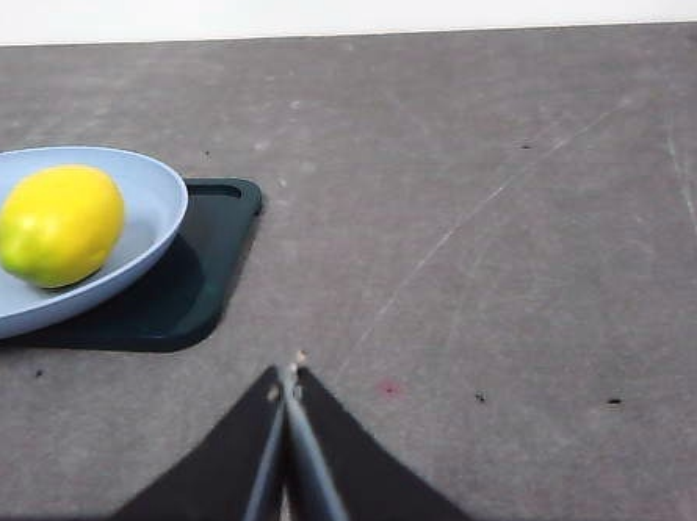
the black tray @ (198, 285) distance from the lemon @ (58, 224) (millimeters)	76
estimated width of the lemon @ (58, 224) (millimeters)	56
the lemon @ (58, 224) observed depth (millimeters)	339
